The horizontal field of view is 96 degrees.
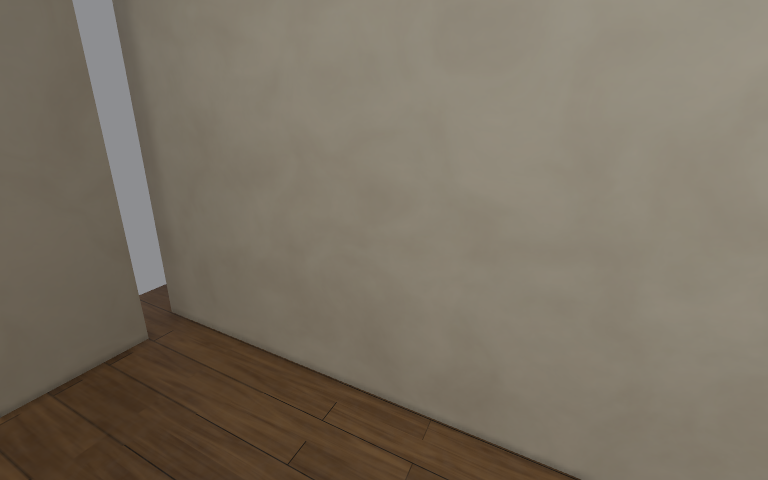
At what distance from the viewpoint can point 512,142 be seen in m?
1.128

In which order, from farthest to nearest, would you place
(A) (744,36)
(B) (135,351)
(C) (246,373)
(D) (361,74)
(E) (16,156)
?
(B) (135,351)
(C) (246,373)
(E) (16,156)
(D) (361,74)
(A) (744,36)

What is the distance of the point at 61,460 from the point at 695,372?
2.313 meters

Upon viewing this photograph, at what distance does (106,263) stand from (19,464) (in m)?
0.872

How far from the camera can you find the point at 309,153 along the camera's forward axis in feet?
4.861

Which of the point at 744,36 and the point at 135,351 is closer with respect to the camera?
the point at 744,36

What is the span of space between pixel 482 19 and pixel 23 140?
1838 millimetres

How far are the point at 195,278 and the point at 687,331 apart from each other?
2339mm

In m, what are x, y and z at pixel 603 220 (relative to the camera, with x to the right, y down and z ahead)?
(0.688, -0.061, 1.082)

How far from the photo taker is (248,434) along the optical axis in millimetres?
1500

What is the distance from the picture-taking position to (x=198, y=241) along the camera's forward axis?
199.0 cm

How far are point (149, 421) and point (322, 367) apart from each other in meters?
0.790

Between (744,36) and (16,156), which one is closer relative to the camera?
(744,36)

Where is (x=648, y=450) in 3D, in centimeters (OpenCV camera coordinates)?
(94.6, 75.3, 123.4)

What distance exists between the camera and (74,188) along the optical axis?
1.602 meters

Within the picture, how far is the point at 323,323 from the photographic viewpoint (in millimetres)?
1750

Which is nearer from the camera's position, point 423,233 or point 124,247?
point 423,233

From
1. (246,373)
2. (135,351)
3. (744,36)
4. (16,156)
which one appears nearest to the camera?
(744,36)

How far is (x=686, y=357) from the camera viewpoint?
1.096 m

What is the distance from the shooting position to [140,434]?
1475 mm

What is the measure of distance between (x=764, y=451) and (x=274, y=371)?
194.7 cm

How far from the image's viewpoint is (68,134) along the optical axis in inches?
60.83

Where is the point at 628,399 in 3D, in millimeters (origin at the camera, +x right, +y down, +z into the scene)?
(858, 560, 1212)
